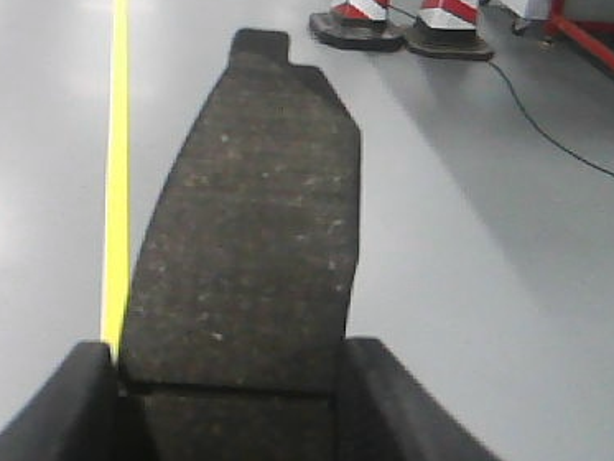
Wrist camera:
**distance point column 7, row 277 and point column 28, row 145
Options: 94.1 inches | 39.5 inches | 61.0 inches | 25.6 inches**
25.6 inches

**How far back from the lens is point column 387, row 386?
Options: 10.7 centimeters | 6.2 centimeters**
10.7 centimeters

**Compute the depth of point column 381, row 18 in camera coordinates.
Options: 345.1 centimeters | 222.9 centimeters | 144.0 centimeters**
345.1 centimeters

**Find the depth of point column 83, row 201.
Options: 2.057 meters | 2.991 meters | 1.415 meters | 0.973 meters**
2.057 meters

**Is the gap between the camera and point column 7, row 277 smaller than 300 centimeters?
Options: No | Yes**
Yes

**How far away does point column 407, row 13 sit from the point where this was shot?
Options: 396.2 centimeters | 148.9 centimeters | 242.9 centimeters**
396.2 centimeters

